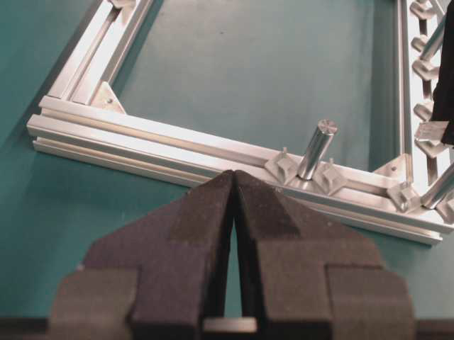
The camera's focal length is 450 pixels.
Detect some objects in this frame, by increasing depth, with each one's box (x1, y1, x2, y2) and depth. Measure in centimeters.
- metal rod: [298, 119, 338, 180]; 27.5 cm
- metal rod: [420, 15, 446, 61]; 38.6 cm

